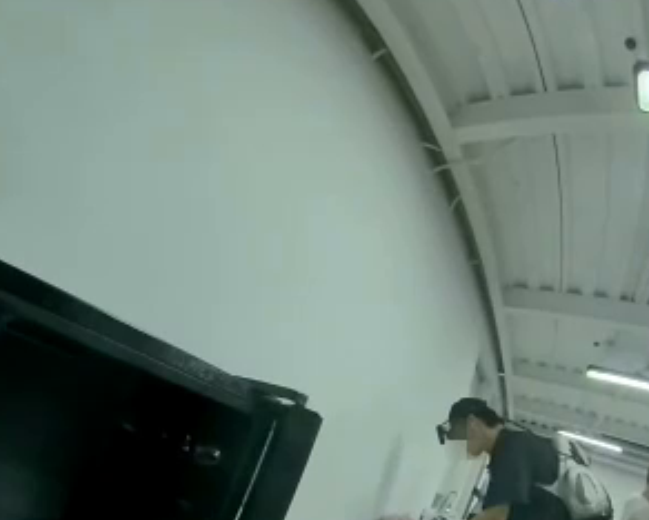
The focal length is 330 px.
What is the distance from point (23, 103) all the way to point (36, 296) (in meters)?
0.56

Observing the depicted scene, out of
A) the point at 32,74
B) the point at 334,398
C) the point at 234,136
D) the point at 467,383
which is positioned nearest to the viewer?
the point at 32,74

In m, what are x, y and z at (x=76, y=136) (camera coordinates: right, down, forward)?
(-0.453, -0.283, 0.562)

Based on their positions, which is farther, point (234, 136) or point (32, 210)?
point (234, 136)

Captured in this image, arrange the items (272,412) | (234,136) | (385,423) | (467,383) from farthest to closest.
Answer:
(467,383) → (385,423) → (234,136) → (272,412)

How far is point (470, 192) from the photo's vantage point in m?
2.23

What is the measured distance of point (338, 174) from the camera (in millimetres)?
1323

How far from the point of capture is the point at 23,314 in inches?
6.80

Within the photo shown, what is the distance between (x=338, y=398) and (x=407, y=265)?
0.80 metres

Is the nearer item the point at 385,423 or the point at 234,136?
the point at 234,136

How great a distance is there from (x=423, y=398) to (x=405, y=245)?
37.78 inches

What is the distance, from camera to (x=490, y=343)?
11.763ft

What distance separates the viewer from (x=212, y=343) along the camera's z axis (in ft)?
2.58

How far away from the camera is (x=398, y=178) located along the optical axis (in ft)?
5.80

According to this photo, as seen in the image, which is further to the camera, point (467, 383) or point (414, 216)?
point (467, 383)

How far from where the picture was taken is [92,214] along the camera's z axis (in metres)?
0.57

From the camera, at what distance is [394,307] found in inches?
65.49

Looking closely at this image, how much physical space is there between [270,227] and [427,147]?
1482 millimetres

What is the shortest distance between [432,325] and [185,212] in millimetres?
1718

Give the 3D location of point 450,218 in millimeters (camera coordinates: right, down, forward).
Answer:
(820, -284, 2406)

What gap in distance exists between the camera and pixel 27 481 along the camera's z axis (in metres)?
0.31

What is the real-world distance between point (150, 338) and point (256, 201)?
73.5cm

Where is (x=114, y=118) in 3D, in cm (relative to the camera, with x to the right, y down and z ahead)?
(-40.7, -33.1, 63.5)
